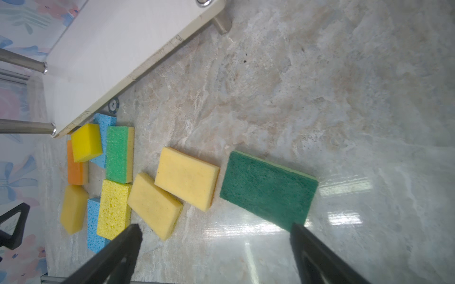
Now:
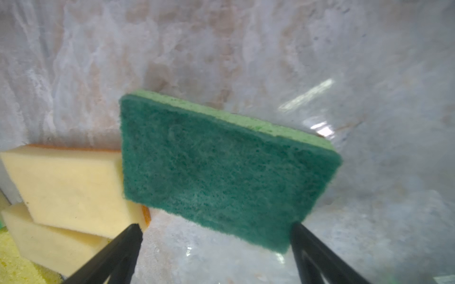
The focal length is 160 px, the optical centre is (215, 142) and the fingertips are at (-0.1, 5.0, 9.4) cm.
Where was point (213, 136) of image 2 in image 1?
[266, 169]
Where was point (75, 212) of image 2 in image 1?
[181, 185]
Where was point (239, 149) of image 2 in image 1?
[276, 175]
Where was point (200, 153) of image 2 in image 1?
[259, 176]
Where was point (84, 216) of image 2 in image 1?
[184, 188]
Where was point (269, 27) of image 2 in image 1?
[288, 137]
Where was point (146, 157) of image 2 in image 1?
[235, 176]
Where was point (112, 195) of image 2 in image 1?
[206, 182]
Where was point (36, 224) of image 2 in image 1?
[152, 185]
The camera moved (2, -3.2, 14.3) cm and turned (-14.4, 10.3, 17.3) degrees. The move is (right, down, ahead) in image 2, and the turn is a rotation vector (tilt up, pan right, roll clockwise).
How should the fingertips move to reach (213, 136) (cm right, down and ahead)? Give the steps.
In image 1: (266, 169)
Lens distortion: small, but non-square pixels can throw off triangulation
Depth ≈ 8.2 cm
Right of the camera = (x - centre x) · depth / focal length = (213 - 215) · 8.2 / 160 = -0.1 cm
Down from the camera = (y - centre y) · depth / focal length = (136 - 142) · 8.2 / 160 = -0.3 cm
Offset = (right, down, depth) - fingertips = (-0.1, -0.3, 8.2) - (-0.1, 5.0, 9.4) = (0.0, -5.3, -1.2) cm
Is that point where the fingertips would close? no
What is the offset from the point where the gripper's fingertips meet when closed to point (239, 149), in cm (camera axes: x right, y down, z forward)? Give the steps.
In image 1: (276, 175)
Lens distortion: small, but non-square pixels can throw off triangulation
Depth ≈ 8.1 cm
Right of the camera = (x - centre x) · depth / focal length = (239 - 215) · 8.1 / 160 = 1.2 cm
Down from the camera = (y - centre y) · depth / focal length = (149 - 142) · 8.1 / 160 = 0.4 cm
Offset = (right, down, depth) - fingertips = (1.2, 0.4, 8.1) - (-0.1, 5.0, 9.4) = (1.3, -4.6, -1.3) cm
Is that point where the fingertips would close? no
